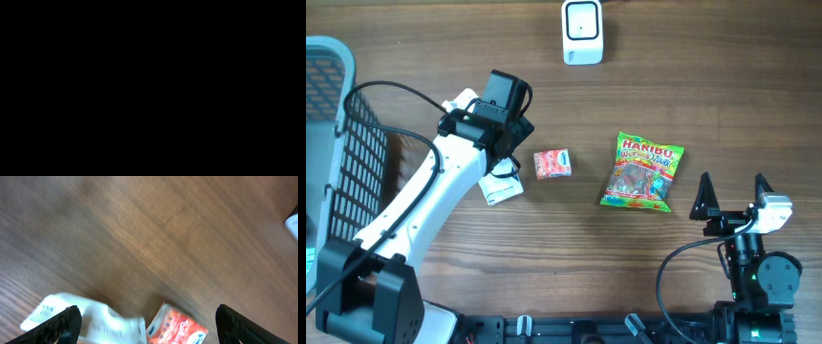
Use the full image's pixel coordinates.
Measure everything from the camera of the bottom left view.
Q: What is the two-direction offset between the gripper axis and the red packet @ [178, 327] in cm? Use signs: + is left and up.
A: [-3.9, -9.6]
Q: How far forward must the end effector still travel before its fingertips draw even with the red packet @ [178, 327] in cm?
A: 6.9
